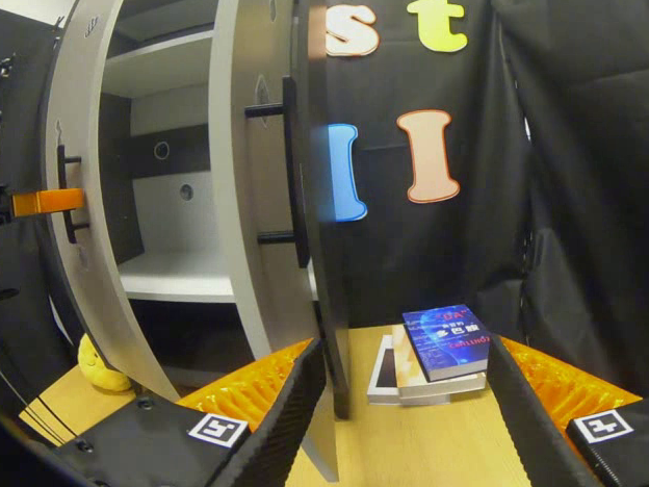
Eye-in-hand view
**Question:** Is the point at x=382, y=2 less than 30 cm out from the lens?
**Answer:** Nope

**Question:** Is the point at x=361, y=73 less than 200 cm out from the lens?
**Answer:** Yep

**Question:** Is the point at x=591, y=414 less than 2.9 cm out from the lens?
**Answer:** Nope

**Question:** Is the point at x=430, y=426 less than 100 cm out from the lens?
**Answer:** Yep

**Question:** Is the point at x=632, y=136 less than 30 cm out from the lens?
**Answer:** Nope

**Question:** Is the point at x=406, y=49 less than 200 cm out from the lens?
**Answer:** Yep

